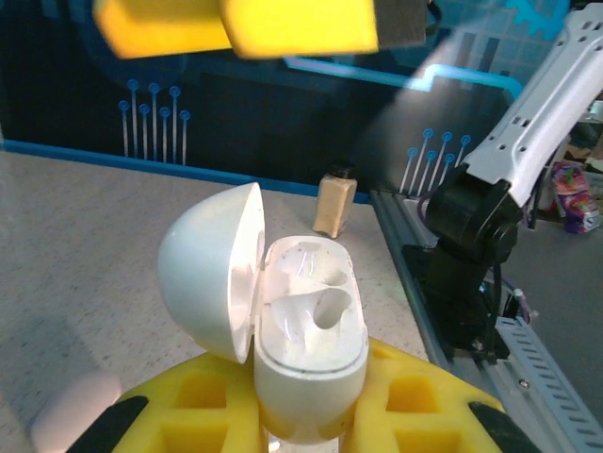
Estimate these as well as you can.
Can you tell me whether the white charging case located at 312,349 or the surface at 278,188 is closer to the camera?
=> The white charging case located at 312,349 is nearer.
Depth difference? the surface at 477,313 vs. the surface at 562,111.
=> Something like 6.8 cm.
Could you check if the surface at 566,364 is closer to the camera than 20 cm?
=> No
What's the distance to the surface at 588,39 from the camera position?
=> Around 33.8 cm.
